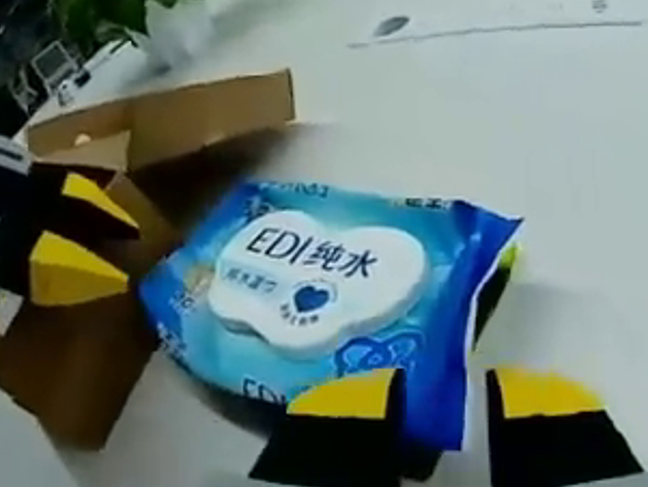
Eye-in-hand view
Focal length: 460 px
Prompt: checking depth order, the point at (608, 175) or the point at (304, 371) nearer the camera?
Response: point at (304, 371)

Prompt: checking depth order, the point at (569, 158) or the point at (356, 162) nearer the camera?
Response: point at (569, 158)

Prompt: checking depth order, the point at (143, 475) or the point at (601, 220) nearer the camera?
Response: point at (601, 220)

Prompt: Is it more than 100 mm from the camera to the point at (584, 238)? Write 1 for yes and 0 for no.
Response: 1

Prompt: what's the real distance the point at (569, 158) to the point at (143, 475)
Give it in millimetres.
Response: 303

